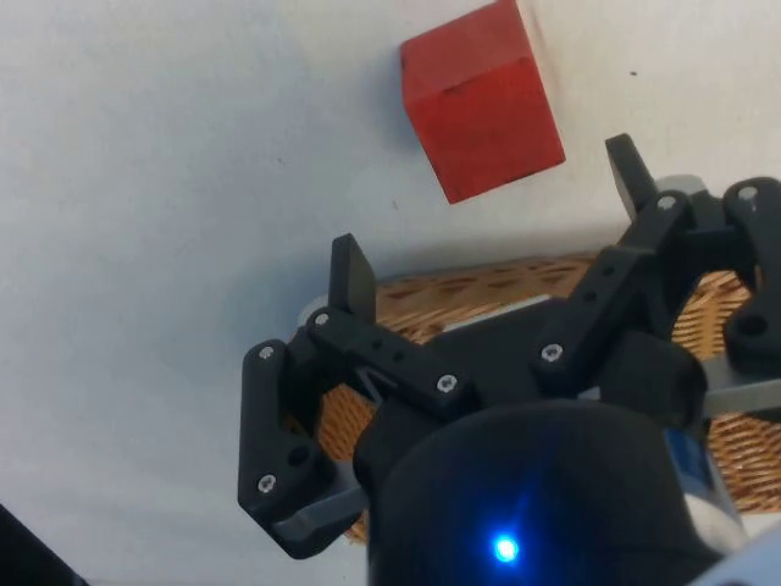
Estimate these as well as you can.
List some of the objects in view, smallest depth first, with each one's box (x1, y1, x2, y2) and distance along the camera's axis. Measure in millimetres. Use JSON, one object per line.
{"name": "red block", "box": [401, 0, 565, 203], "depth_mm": 265}
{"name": "brown wicker basket", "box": [320, 255, 781, 512], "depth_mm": 447}

